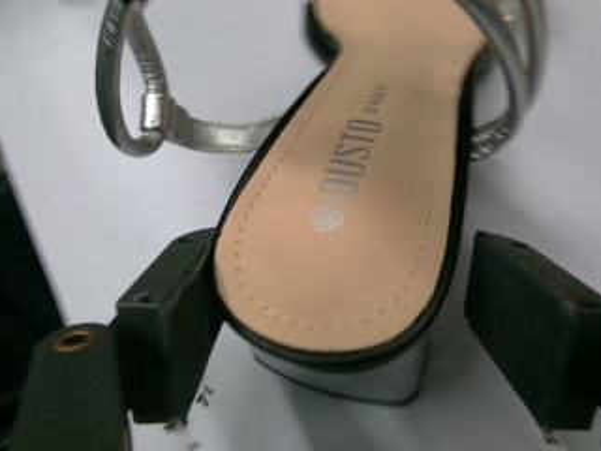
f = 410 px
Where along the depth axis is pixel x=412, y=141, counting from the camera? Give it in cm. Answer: Around 11.6 cm.
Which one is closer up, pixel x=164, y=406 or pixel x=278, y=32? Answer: Pixel x=164, y=406.
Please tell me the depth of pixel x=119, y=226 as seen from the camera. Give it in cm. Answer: Around 17.0 cm.
